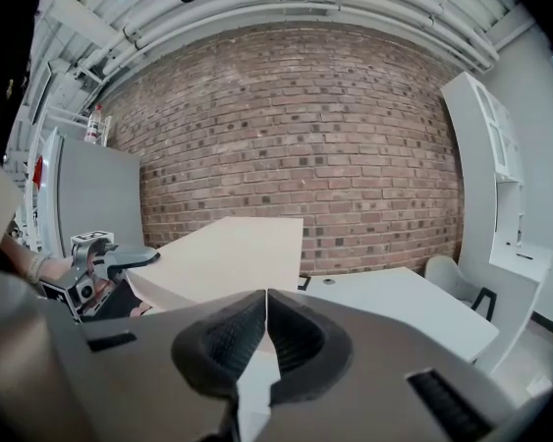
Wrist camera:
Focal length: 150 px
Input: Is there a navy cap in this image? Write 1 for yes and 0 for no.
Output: 0
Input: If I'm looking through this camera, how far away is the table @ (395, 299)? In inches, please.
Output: 19 inches or so.
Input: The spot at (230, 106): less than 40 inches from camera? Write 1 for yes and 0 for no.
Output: 1
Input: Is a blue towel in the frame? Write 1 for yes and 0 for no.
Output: 0
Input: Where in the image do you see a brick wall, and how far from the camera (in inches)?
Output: (346, 138), 27 inches
